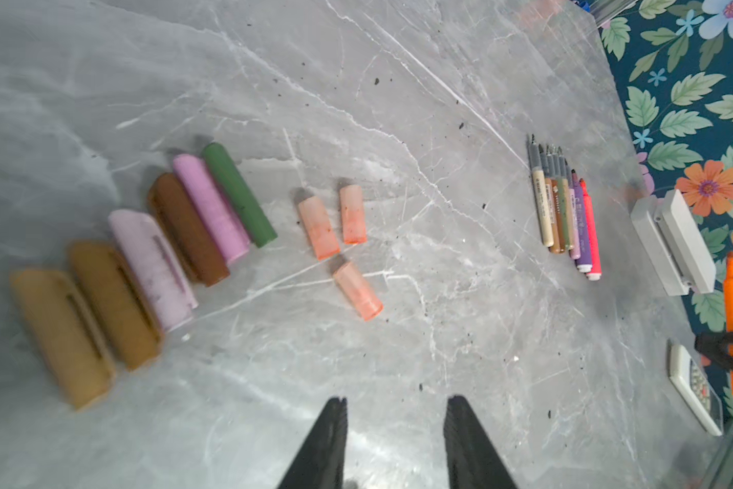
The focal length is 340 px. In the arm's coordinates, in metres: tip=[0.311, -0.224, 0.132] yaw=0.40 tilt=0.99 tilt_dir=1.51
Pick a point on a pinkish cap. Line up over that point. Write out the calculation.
Pinkish cap: at (232, 241)
Where the gripper would land: (268, 396)
Error right in the picture ~ -0.033 m
Error up in the picture ~ 0.071 m
Picture right, in the arm's axes = (cos(yaw), sin(yaw)) = (cos(0.40), sin(0.40)) = (0.921, 0.389)
Picture up, in the arm's axes = (-sin(yaw), cos(yaw)) = (-0.389, 0.921)
Move = error right * picture right + error up * picture up = -0.033 * (0.921, 0.389) + 0.071 * (-0.389, 0.921) = (-0.058, 0.053) m
New position = tip + move = (0.311, -0.224) + (-0.058, 0.053) = (0.253, -0.171) m
Length of the move = sqrt((-0.058)**2 + 0.053**2) = 0.079 m
Lined up before moving (within 0.02 m)? 0.079 >= 0.02, so no
